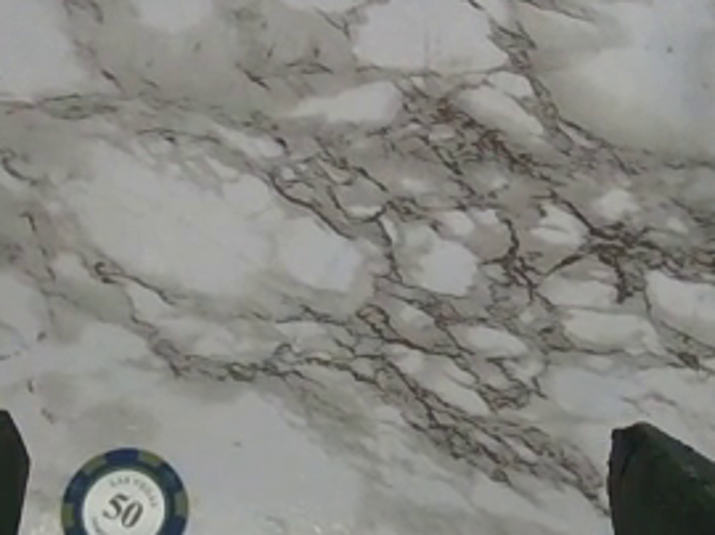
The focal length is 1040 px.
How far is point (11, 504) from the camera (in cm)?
14.5
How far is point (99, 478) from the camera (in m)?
0.334
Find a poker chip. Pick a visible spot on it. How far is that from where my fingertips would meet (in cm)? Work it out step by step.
Where the fingertips would meet: pixel (312, 451), depth: about 14.9 cm
Poker chip: pixel (123, 504), depth: about 33.2 cm
Forward = object depth - fingertip depth = 33.2 - 14.9 = 18.3 cm
Right of the fingertips: about -6.8 cm
Down from the fingertips: about 4.0 cm
Distance = sqrt(forward^2 + right^2 + down^2) = sqrt(18.3^2 + (-6.8)^2 + 4.0^2) = 19.9 cm
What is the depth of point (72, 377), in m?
0.346
